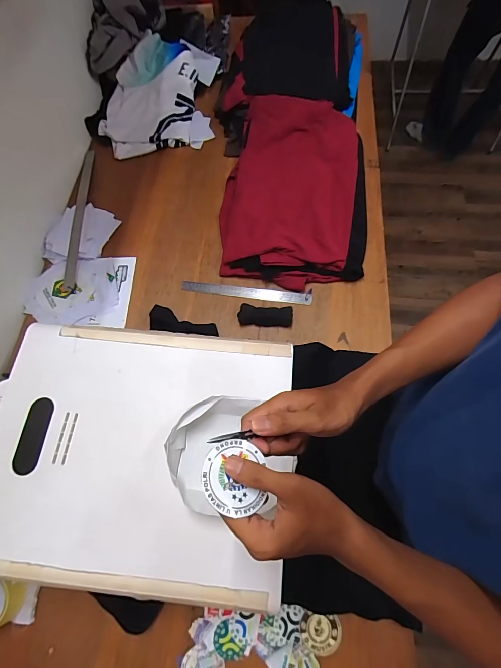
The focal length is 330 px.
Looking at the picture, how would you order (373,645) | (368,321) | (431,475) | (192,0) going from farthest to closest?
(192,0) > (368,321) > (373,645) > (431,475)

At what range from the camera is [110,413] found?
0.561 m

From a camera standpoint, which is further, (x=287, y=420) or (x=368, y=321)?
(x=368, y=321)

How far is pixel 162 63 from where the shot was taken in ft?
3.419

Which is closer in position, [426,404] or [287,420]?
[287,420]

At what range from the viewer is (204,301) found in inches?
32.49

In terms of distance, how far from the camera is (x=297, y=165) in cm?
87.8

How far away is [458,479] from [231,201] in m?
0.802

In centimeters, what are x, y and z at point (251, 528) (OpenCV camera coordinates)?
(0.1, 16.9, 28.8)

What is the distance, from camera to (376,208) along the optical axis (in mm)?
906

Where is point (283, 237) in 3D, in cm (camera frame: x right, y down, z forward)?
(8.1, -23.8, 81.0)

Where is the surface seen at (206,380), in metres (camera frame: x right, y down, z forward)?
(-0.077, 0.082, 0.580)

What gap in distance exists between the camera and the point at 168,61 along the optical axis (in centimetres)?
104.8

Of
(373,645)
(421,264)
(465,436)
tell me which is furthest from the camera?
(421,264)

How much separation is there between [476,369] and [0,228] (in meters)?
1.070

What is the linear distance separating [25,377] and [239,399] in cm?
38.5

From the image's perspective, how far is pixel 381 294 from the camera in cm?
81.6

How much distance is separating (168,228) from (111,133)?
406mm

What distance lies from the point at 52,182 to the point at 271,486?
113.7 cm

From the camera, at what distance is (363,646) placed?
1.813 feet

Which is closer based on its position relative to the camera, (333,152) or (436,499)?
(436,499)

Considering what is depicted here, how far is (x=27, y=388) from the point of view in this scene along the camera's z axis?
57.6 cm

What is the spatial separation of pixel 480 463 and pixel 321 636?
0.473 m
